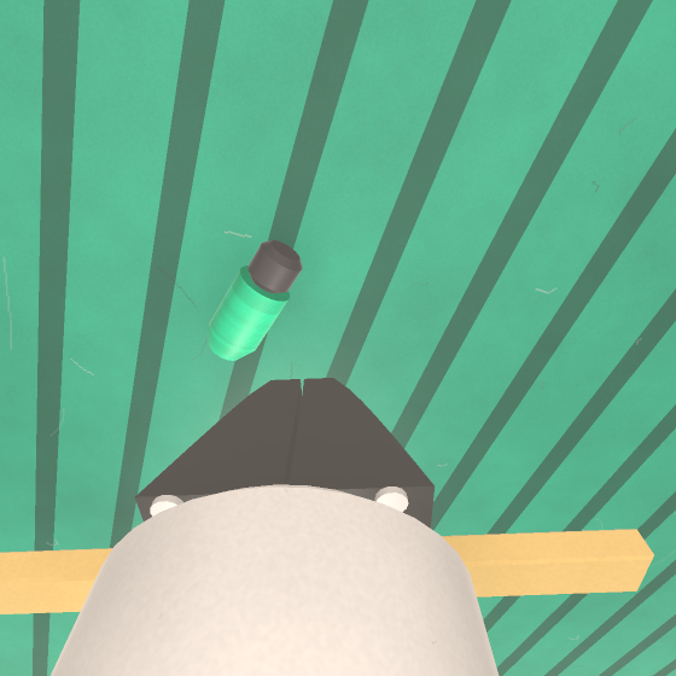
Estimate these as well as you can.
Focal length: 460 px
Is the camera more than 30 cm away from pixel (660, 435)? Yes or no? no
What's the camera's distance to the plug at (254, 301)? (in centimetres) 15.0 cm
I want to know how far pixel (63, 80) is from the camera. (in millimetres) 134 mm
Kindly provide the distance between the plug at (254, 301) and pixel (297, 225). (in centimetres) 3.1 cm
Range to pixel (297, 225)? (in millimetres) 157 mm
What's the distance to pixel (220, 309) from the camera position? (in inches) 6.2 in
